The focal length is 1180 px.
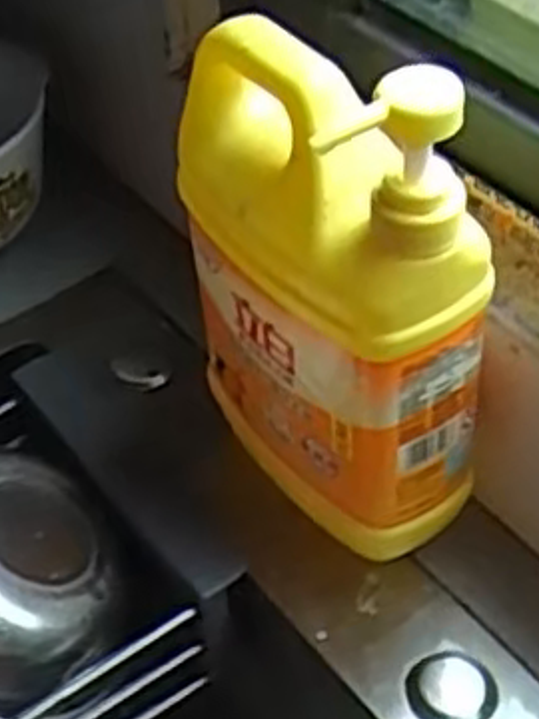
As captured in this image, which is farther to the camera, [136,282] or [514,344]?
[136,282]

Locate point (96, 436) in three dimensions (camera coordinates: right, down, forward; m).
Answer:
(-0.093, 0.041, 0.627)

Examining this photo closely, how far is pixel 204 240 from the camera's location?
1.664ft

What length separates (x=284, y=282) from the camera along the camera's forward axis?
0.455 m

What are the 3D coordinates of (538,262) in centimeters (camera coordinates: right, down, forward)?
(10.9, -3.9, 48.4)

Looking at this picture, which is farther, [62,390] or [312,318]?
[62,390]

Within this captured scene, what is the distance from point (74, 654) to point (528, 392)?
0.819ft

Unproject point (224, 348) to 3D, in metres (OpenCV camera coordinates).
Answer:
(-0.021, -0.005, 0.548)

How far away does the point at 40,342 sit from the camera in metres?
0.670

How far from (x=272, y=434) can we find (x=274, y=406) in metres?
0.023

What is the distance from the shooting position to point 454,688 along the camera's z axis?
0.504 m

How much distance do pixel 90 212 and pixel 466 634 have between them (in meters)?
0.349

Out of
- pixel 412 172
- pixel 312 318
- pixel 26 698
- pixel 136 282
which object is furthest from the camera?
pixel 136 282

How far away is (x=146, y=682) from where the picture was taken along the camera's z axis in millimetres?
571

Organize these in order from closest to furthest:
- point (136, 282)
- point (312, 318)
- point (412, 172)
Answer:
point (412, 172) < point (312, 318) < point (136, 282)

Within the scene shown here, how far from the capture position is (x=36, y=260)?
71.9 cm

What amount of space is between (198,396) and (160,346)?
0.044 metres

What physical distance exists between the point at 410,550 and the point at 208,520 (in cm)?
10.5

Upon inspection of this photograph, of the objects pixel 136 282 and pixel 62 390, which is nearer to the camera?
pixel 62 390

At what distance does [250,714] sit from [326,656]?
1.318 ft

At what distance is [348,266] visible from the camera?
43.0cm

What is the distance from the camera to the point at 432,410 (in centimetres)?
47.5

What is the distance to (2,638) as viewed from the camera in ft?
1.765
